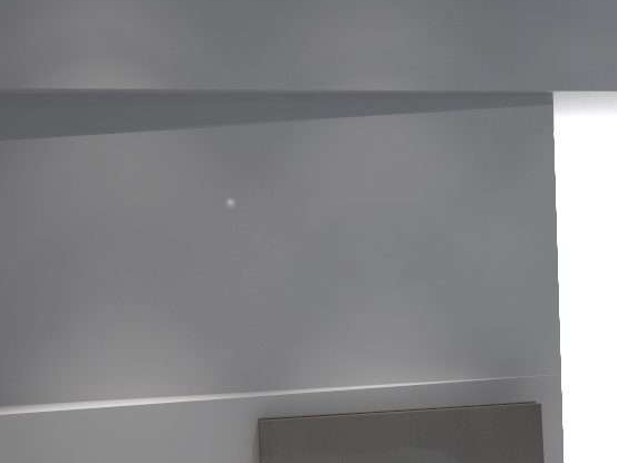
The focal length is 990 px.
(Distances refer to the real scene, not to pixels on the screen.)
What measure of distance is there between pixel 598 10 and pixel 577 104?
17.0 inches

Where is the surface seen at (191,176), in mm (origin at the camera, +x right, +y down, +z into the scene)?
(-423, -196, 3670)

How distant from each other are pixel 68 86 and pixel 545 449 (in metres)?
2.21

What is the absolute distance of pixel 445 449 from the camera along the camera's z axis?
137 inches

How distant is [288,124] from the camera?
3714mm

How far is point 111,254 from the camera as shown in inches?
143

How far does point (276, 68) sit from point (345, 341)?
1.03 meters

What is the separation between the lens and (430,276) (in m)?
3.74

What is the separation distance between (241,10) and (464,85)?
34.1 inches

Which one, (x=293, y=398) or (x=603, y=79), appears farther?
(x=603, y=79)

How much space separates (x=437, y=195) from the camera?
148 inches

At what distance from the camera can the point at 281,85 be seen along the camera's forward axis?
3.65 metres

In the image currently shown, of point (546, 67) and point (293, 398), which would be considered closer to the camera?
point (293, 398)

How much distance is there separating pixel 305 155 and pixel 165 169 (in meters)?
0.51

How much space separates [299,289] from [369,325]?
0.30m

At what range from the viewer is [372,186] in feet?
12.3

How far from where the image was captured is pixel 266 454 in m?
3.43

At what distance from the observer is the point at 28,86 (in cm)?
353

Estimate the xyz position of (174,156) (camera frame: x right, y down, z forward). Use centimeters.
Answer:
(-48, -27, 367)

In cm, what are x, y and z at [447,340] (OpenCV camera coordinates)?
(53, 42, 374)
